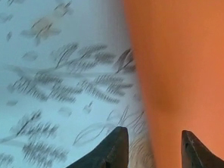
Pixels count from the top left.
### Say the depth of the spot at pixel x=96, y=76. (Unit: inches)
I'd estimate 7.2 inches.

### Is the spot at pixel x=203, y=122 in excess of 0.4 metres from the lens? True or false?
False.

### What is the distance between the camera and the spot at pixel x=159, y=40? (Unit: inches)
7.0 inches from the camera.

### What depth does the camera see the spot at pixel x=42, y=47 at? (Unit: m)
Close to 0.171 metres.

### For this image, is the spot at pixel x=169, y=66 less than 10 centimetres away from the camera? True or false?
False.

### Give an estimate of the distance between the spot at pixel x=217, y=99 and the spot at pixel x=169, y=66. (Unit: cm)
Close to 4.4 centimetres.

